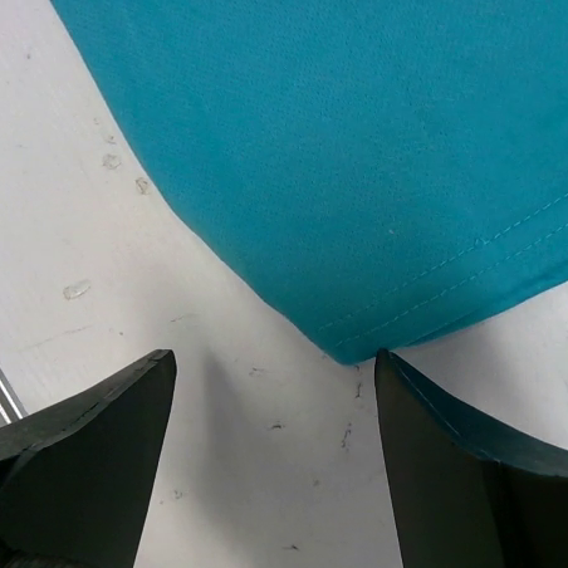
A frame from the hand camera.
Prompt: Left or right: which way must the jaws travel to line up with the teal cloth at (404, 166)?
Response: right

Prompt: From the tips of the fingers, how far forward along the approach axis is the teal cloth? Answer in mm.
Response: 46 millimeters

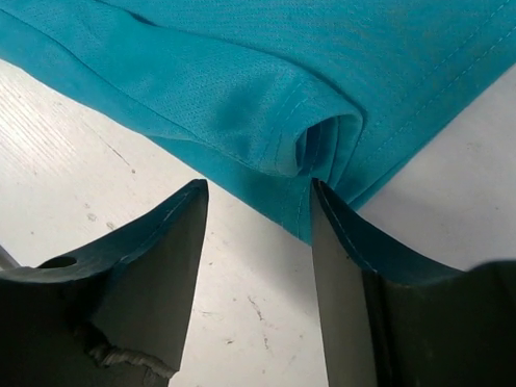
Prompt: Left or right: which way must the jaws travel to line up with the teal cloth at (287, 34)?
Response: right

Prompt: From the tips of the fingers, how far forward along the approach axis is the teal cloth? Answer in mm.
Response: 57 millimeters

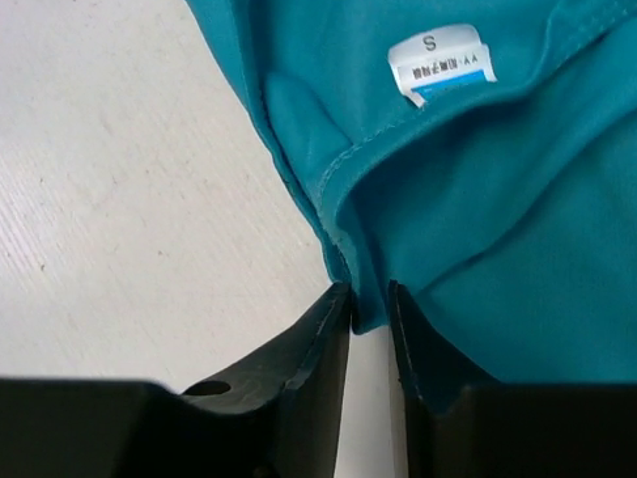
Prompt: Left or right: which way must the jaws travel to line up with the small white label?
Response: right

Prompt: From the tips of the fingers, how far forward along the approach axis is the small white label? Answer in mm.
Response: 55 millimeters

